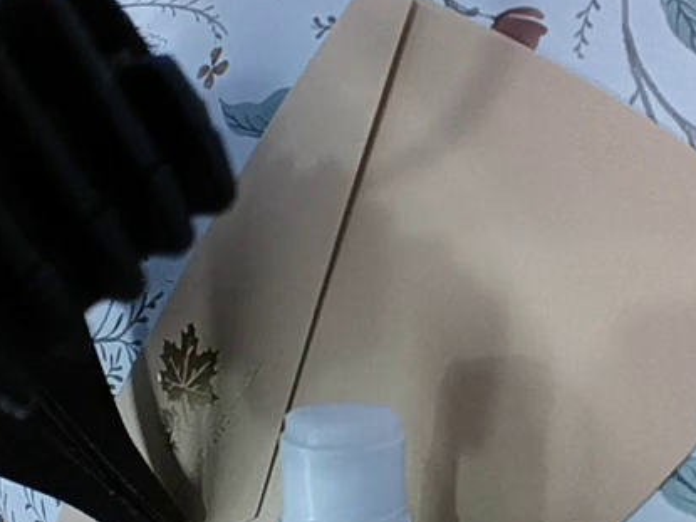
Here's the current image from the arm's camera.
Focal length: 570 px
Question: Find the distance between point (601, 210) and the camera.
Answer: That's 0.086 m.

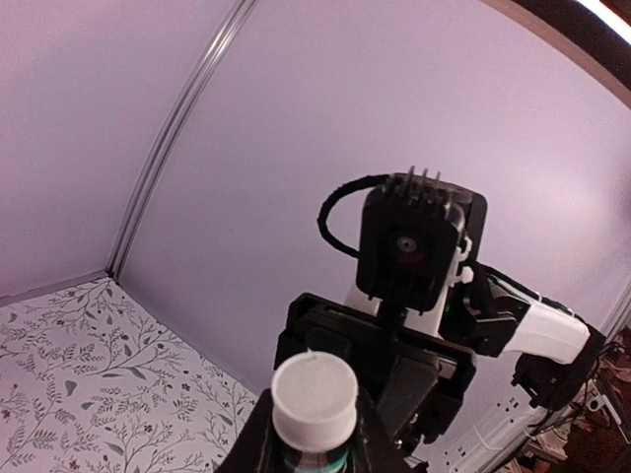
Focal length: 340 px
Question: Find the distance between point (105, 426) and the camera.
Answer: That's 0.358 m.

